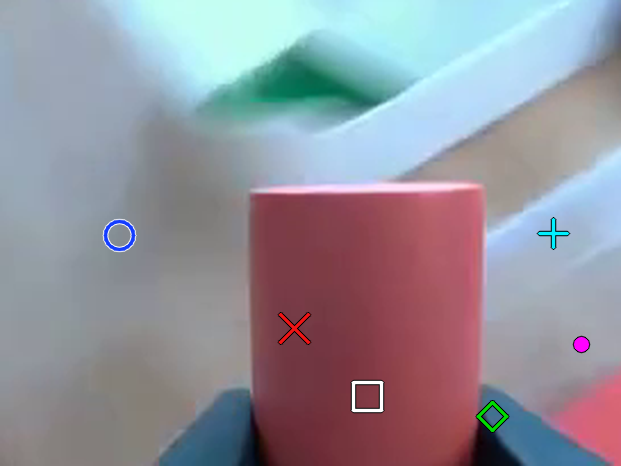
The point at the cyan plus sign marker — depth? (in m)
0.296 m.
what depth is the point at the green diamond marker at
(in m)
0.093 m.
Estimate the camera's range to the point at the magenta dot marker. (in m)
0.272 m.
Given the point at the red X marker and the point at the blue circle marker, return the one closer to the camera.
The point at the red X marker.
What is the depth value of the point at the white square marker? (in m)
0.081 m.
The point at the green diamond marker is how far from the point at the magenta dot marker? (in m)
0.195 m.
